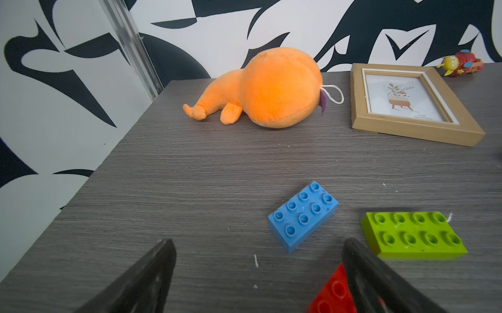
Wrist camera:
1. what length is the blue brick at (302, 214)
6.5 cm
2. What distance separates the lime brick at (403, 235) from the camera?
14.3 cm
